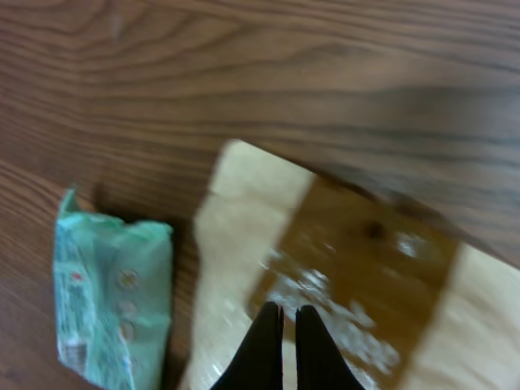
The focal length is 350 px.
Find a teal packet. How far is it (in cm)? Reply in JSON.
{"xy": [112, 254], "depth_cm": 17.7}
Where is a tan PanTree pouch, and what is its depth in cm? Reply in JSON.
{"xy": [442, 320], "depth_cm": 14.9}
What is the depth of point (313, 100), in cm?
16.2
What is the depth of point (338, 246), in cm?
16.2
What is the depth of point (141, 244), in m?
0.17
